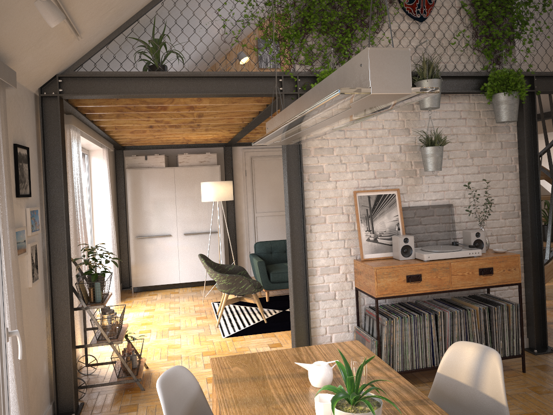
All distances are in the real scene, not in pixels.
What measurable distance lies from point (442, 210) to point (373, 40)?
1590 millimetres

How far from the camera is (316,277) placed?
3994mm

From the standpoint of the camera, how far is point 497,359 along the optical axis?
7.02 ft

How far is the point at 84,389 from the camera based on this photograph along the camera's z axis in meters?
3.99

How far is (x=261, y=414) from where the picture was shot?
1804 millimetres

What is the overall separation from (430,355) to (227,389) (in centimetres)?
224

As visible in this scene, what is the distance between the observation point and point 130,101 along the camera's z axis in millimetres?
4181

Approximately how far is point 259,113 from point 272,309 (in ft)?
8.58

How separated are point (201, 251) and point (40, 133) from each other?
4.69 meters

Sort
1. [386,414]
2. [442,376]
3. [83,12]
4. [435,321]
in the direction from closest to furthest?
[386,414], [442,376], [83,12], [435,321]

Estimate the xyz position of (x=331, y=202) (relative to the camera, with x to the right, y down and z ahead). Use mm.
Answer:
(461, 132, 4023)

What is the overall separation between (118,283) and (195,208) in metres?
1.73

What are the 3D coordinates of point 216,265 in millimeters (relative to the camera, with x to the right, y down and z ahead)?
(-768, 993, 6102)

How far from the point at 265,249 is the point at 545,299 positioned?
389 centimetres

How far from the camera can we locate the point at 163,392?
1.99 m

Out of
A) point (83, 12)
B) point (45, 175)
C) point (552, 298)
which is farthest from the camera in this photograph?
point (552, 298)

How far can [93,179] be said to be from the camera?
6.92 m

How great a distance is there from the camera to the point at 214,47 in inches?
285

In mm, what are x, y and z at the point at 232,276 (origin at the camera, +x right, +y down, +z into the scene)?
(-505, 1024, 5492)

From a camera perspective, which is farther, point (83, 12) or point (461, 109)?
point (461, 109)

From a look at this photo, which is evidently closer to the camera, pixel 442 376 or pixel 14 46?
pixel 442 376

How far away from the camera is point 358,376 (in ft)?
4.85

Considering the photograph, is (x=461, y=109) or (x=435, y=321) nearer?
(x=435, y=321)
